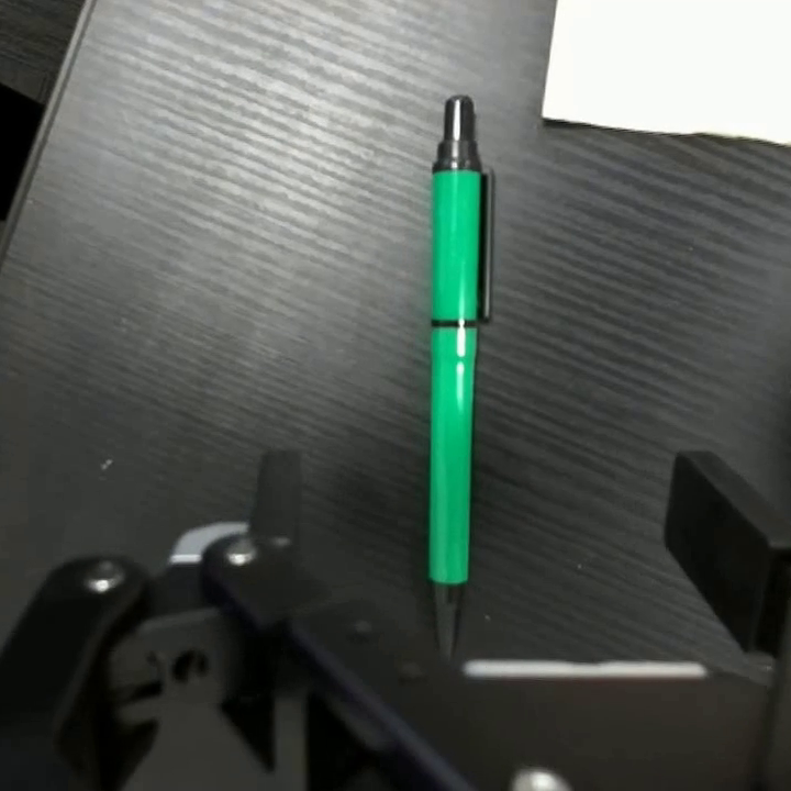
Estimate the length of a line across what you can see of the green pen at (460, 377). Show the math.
Physical span ≈ 13.5 cm
Endpoints: (458, 623), (463, 96)
Span in the image = sqrt((463 - 458)^2 + (623 - 96)^2) = 527 px
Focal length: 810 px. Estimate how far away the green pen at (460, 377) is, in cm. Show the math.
Depth = focal length * physical span / span in the image = 810 * 13.5 / 527 = 20.7 cm
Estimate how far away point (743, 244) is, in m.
0.197
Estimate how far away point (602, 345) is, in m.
0.203
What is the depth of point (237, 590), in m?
0.109
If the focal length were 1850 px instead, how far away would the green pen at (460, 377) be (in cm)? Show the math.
Depth = focal length * physical span / span in the image = 1850 * 13.5 / 527 = 47.4 cm
